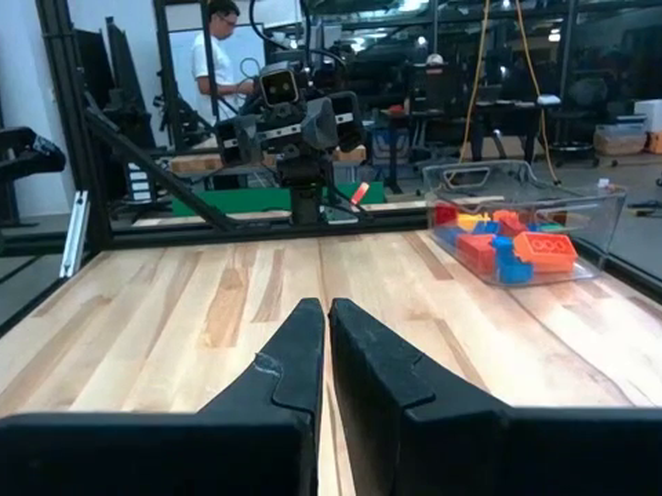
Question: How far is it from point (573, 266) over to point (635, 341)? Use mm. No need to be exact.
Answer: 146 millimeters

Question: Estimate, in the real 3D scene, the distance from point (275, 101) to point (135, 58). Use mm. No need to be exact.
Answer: 4303 millimeters

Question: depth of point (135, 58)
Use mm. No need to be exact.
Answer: 4125 millimeters

